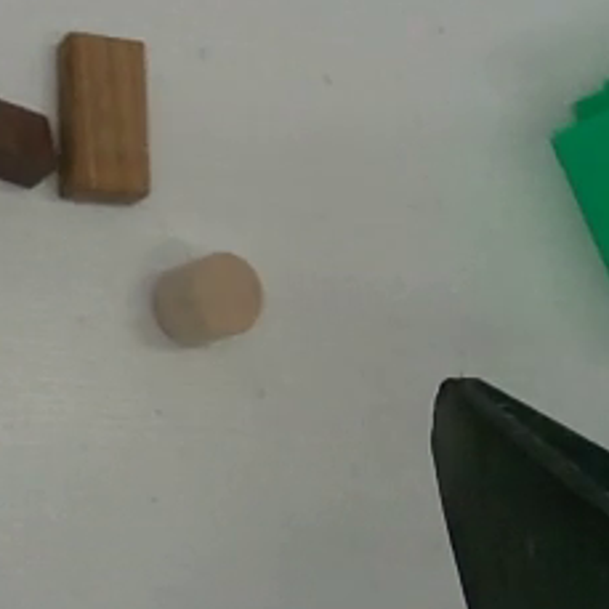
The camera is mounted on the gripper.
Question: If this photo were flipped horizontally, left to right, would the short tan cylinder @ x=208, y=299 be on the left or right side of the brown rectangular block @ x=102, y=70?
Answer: left

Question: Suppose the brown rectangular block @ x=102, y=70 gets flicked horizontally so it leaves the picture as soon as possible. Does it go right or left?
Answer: left

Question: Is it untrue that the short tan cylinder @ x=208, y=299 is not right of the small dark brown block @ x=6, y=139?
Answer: yes

